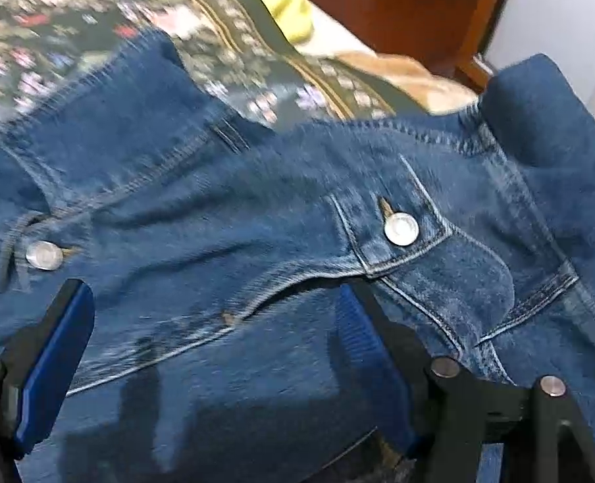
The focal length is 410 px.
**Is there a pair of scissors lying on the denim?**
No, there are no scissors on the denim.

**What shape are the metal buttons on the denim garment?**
Round

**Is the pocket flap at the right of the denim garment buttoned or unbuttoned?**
Buttoned

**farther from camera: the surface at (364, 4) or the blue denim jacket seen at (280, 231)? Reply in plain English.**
The surface at (364, 4), by depth.

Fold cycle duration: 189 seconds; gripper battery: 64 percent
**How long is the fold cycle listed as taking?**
189 seconds

